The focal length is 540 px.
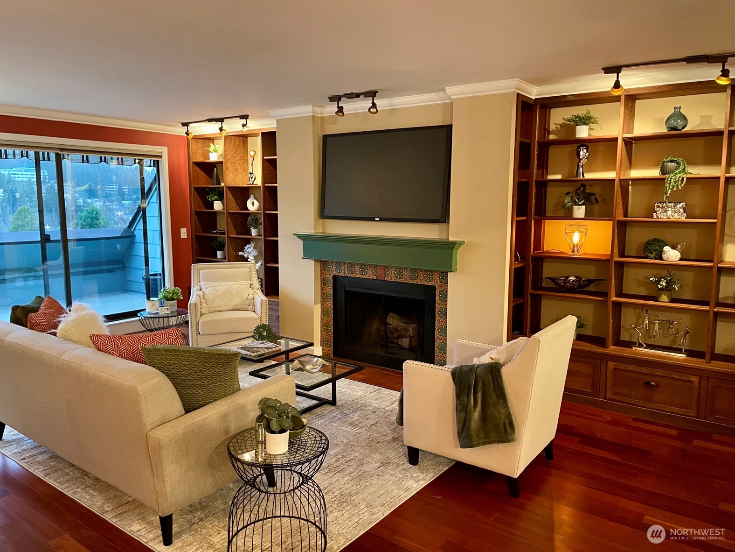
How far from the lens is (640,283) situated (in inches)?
179

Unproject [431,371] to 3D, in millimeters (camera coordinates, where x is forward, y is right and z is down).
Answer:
(3158, 372, 554)

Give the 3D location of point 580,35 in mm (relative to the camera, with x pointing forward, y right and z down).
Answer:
(3026, 1193, -1344)

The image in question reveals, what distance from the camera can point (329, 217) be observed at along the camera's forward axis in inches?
221

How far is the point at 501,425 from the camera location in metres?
2.89

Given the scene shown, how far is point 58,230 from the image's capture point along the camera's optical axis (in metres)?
6.02

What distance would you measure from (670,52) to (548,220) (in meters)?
1.76

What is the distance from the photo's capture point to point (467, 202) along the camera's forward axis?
182 inches

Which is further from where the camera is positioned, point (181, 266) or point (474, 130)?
point (181, 266)

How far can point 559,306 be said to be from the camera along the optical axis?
4.92 m

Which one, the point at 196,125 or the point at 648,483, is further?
the point at 196,125

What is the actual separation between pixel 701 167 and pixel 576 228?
1035mm

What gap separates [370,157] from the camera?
526 centimetres

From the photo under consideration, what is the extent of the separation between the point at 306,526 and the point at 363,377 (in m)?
2.44

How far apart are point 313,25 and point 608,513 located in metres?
3.03

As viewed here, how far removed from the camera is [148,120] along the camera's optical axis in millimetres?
6261

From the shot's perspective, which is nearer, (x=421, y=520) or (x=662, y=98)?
(x=421, y=520)

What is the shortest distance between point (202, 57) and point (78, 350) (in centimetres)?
196

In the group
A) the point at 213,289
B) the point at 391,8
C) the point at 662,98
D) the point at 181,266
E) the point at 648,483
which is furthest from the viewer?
the point at 181,266

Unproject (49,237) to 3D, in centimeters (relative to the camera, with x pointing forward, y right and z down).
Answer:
(596, -351, -42)

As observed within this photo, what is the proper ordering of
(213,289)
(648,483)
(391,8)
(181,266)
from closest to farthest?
(391,8)
(648,483)
(213,289)
(181,266)

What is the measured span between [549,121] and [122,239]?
5.16 meters

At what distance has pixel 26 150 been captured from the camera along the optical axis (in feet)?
18.5
